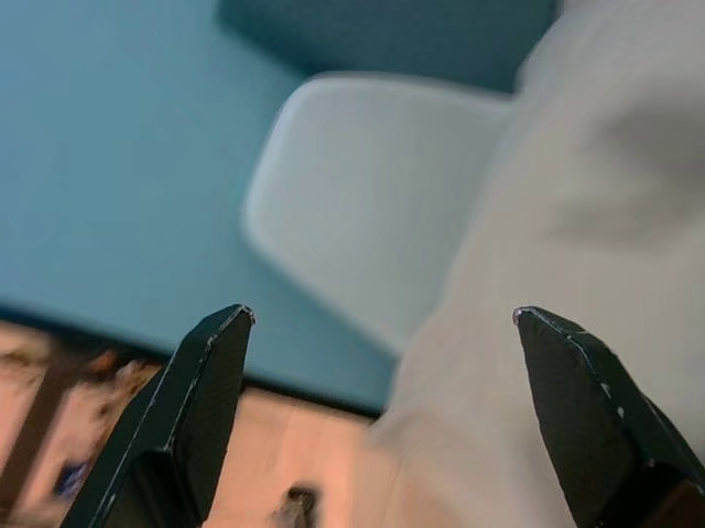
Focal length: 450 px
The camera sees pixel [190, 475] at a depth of 73 mm.
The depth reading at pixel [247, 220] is 597 mm.
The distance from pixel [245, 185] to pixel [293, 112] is 117 mm.
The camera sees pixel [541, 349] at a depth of 101 mm.
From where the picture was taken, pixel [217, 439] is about 85 mm away.
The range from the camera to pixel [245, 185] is 606 mm.
